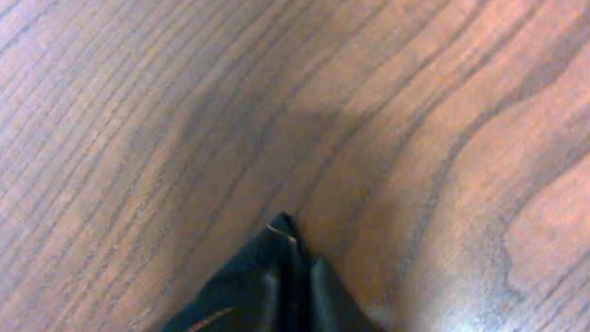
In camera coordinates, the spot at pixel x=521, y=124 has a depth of 9.3 centimetres.
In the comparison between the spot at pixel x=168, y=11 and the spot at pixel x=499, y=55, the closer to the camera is the spot at pixel x=499, y=55.
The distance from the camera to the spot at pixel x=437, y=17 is 10.1 centimetres.
